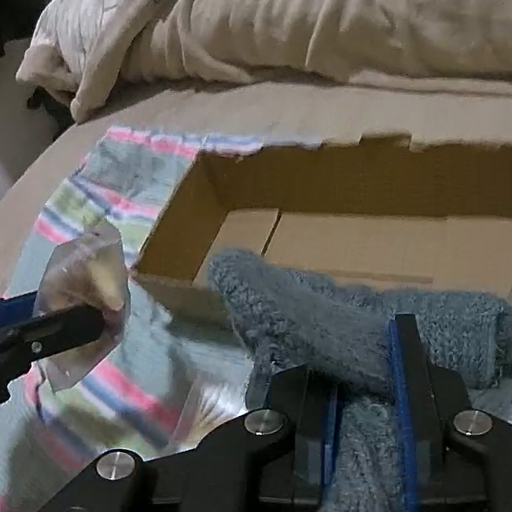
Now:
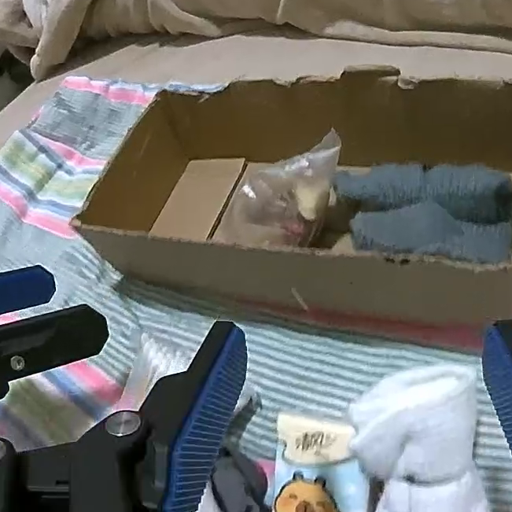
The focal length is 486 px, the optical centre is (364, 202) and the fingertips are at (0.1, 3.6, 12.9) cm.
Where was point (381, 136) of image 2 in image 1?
[397, 191]
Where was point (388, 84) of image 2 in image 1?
[401, 148]
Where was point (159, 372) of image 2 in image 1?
[211, 401]
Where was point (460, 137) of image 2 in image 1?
[465, 191]
